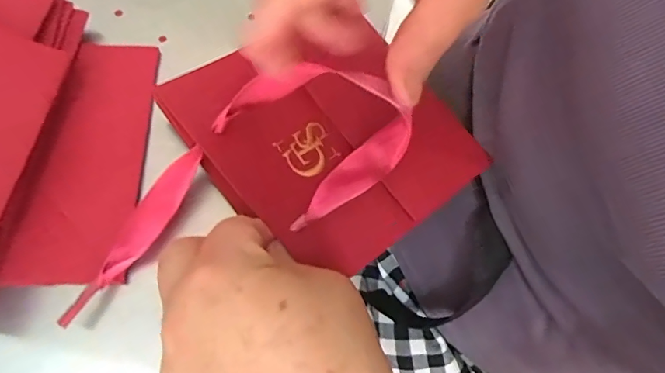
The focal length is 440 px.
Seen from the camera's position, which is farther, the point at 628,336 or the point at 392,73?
the point at 628,336

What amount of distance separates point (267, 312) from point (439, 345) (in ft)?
0.82

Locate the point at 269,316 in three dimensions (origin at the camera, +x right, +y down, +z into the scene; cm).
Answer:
(-2.0, 4.2, 14.1)

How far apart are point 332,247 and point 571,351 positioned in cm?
17.1

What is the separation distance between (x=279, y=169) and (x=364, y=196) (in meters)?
0.05

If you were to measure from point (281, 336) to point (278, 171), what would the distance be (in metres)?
0.11

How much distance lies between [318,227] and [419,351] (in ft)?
0.63

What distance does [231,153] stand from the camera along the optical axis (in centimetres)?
22.8

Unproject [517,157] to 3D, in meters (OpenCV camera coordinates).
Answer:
(0.095, -0.015, 0.226)

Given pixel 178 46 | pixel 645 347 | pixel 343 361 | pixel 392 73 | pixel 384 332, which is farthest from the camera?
pixel 384 332

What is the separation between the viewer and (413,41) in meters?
0.18

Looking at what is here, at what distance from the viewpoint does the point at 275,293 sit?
0.481ft

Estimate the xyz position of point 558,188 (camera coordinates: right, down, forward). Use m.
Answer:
(0.112, 0.001, 0.217)

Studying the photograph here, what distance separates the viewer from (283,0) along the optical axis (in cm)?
15.3

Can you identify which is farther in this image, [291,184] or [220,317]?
[291,184]

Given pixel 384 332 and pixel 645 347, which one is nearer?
pixel 645 347

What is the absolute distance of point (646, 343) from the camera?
0.710ft

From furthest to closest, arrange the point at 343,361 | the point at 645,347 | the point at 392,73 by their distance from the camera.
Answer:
1. the point at 645,347
2. the point at 392,73
3. the point at 343,361

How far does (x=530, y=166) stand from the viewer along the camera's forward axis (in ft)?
0.73

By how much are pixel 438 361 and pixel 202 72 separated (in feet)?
0.93

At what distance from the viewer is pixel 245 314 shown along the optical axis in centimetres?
14.2

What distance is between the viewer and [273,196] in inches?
9.00

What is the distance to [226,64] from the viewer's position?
246mm
